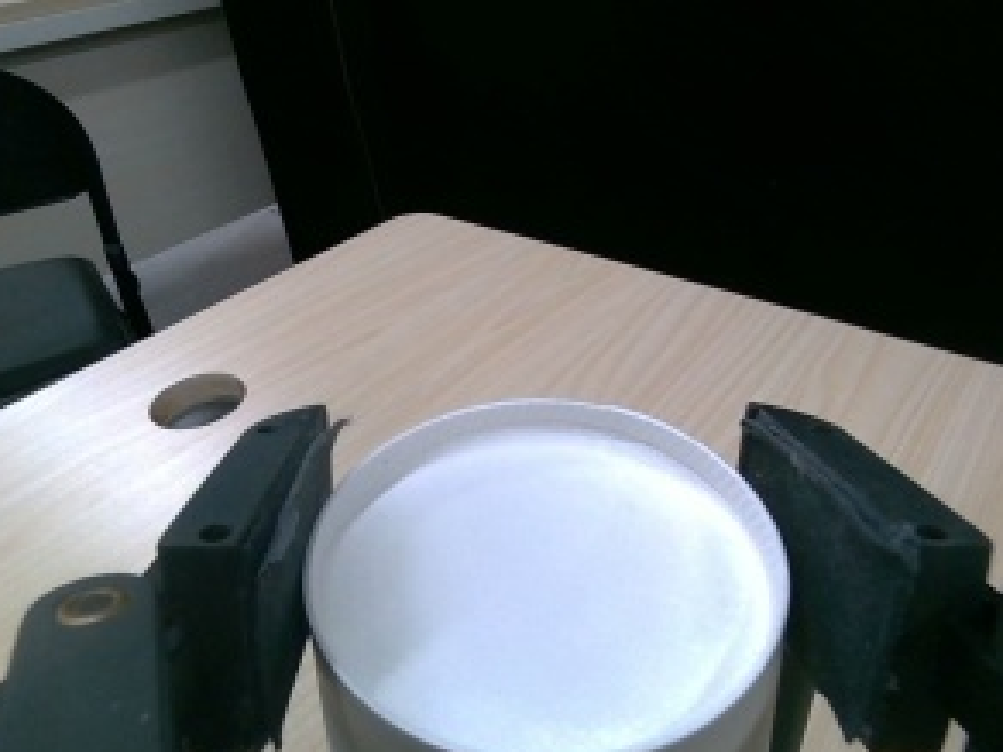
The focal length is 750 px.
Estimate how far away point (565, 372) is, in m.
0.38
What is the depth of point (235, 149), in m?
1.57
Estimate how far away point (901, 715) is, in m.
0.07
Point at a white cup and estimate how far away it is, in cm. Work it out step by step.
Location: (547, 575)
Edge pixels: (310, 611), (784, 611)
Apparent size = 784 - 310 = 474 px
True size: about 5.0 cm
Distance from the camera = focal length * true size / apparent size = 750 * 5.0 / 474 = 7.9 cm
